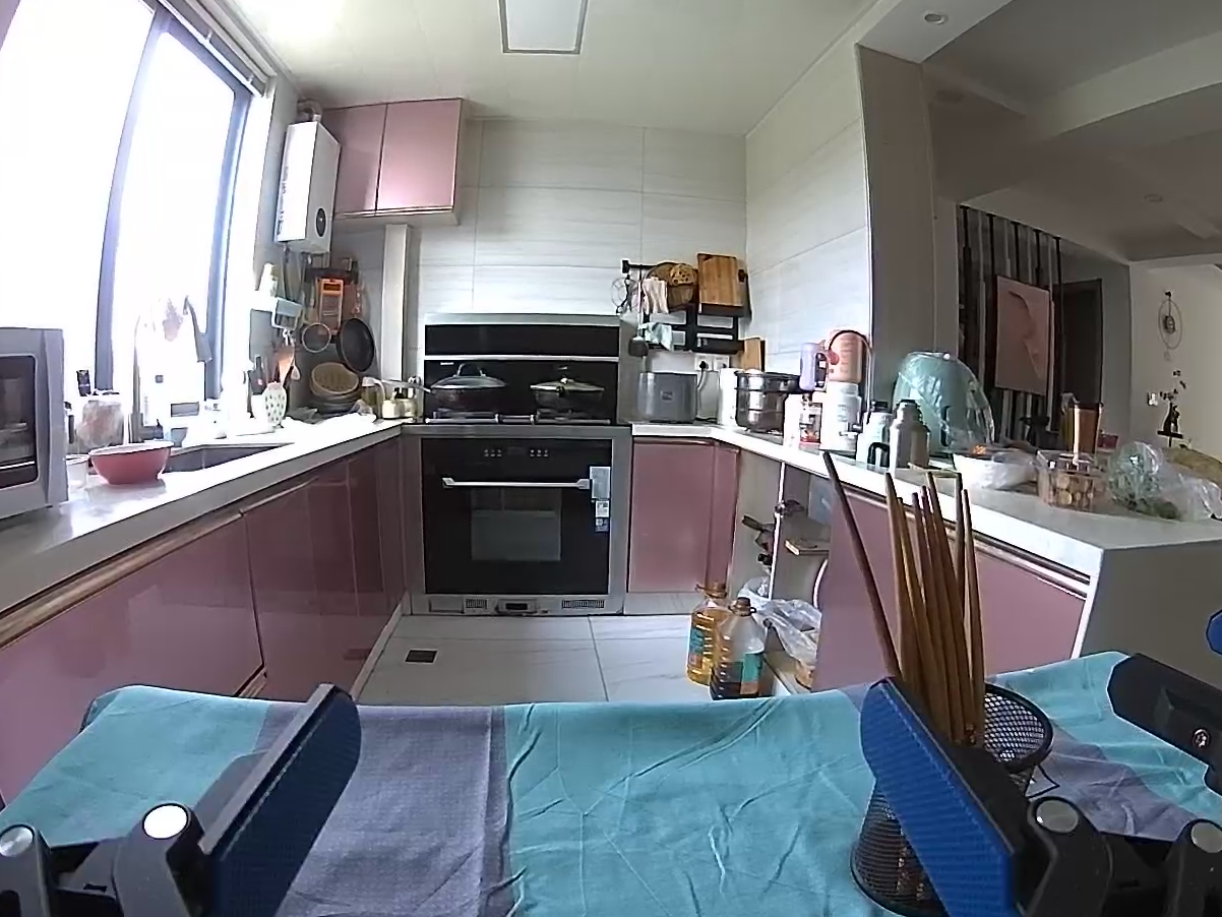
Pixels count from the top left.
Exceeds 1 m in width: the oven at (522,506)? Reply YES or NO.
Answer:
NO
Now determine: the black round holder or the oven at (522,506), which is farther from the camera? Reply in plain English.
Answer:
As for the black round holder and the oven at (522,506), the farther away is the oven.
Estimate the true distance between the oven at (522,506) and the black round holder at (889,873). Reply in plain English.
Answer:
A straight line from the oven at (522,506) to the black round holder at (889,873) would be 2.21 m long.
